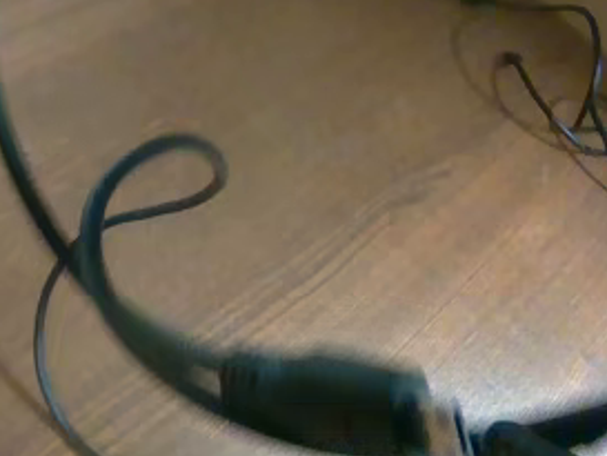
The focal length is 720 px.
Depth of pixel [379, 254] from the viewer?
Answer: 0.608 m
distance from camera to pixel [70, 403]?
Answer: 0.425 m
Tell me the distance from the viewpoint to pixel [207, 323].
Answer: 0.499 m
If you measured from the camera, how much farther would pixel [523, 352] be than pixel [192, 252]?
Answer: 0.098 m
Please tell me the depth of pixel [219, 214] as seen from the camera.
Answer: 0.556 m
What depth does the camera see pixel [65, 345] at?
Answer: 0.442 m
